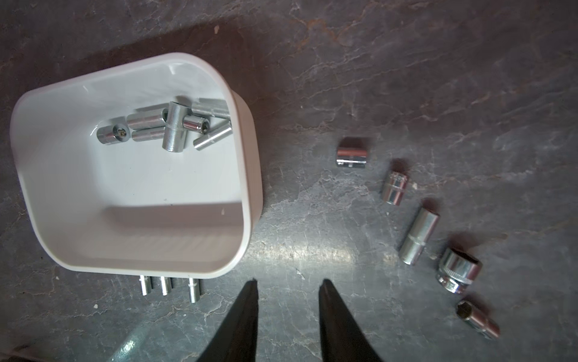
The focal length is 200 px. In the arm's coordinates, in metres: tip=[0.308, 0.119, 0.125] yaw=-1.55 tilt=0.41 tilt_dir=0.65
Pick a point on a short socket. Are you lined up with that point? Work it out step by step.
Short socket: pixel (460, 267)
Spot straight below the gripper: (315, 216)
Offset right in the picture ~ 0.120 m
Offset up in the picture ~ -0.024 m
Picture right, in the arm's axes = (cos(yaw), sin(yaw)) = (cos(-1.55), sin(-1.55)) = (0.021, -1.000)
Picture up, in the arm's axes = (-sin(yaw), cos(yaw)) = (1.000, 0.021)
Move = offset right * picture right + offset up * picture up = 0.120 * (0.021, -1.000) + (-0.024) * (1.000, 0.021) = (-0.021, -0.121) m
New position = tip + move = (0.308, 0.119) + (-0.021, -0.121) = (0.287, -0.002) m
Length of the move = sqrt((-0.021)**2 + (-0.121)**2) = 0.123 m
Lined up (within 0.02 m)? 0.123 >= 0.02, so no
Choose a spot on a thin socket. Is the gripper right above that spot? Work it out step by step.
Thin socket: pixel (426, 220)
Spot straight below the gripper: (315, 216)
Offset right in the picture ~ 0.095 m
Offset up in the picture ~ 0.008 m
Picture right, in the arm's axes = (cos(yaw), sin(yaw)) = (cos(-1.55), sin(-1.55)) = (0.021, -1.000)
Picture up, in the arm's axes = (-sin(yaw), cos(yaw)) = (1.000, 0.021)
Move = offset right * picture right + offset up * picture up = 0.095 * (0.021, -1.000) + 0.008 * (1.000, 0.021) = (0.010, -0.095) m
New position = tip + move = (0.308, 0.119) + (0.010, -0.095) = (0.318, 0.024) m
Length of the move = sqrt(0.010**2 + (-0.095)**2) = 0.096 m
Lined up (within 0.02 m)? 0.096 >= 0.02, so no
